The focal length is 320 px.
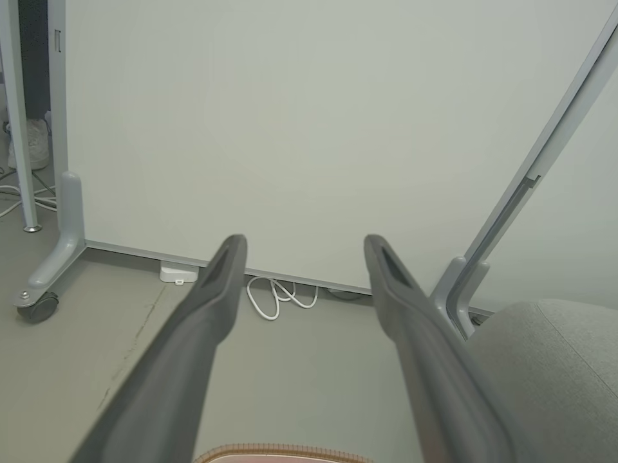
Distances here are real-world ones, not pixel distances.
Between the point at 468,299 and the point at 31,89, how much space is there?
145.5 centimetres

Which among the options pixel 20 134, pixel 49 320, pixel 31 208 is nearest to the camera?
pixel 49 320

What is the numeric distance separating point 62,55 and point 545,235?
1.154 meters

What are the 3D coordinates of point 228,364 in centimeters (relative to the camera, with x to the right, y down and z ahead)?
(-16.5, 27.5, 65.8)

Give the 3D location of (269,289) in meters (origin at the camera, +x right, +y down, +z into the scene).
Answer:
(-0.107, 0.161, 0.880)

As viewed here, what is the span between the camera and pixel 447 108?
2.058ft

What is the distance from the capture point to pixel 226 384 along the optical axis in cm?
62.0

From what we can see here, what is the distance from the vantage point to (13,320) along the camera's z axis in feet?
1.973

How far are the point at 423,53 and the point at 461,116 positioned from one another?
155mm

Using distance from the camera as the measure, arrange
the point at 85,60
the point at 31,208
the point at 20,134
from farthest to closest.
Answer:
the point at 31,208
the point at 20,134
the point at 85,60

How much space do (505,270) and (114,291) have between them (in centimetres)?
101.7

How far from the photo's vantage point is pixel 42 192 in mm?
965

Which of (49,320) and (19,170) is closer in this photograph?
(49,320)

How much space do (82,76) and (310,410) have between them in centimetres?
76.3

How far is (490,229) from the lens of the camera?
31.41 inches

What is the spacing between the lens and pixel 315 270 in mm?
823

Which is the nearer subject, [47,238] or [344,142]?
[344,142]

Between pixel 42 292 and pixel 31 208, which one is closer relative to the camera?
pixel 42 292

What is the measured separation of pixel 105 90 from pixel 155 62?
0.112 metres

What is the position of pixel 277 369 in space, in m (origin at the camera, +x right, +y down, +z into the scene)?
(-0.066, 0.294, 0.678)

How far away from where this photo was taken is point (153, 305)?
727 millimetres

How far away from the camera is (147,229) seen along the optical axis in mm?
729

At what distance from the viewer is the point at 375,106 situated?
617 mm
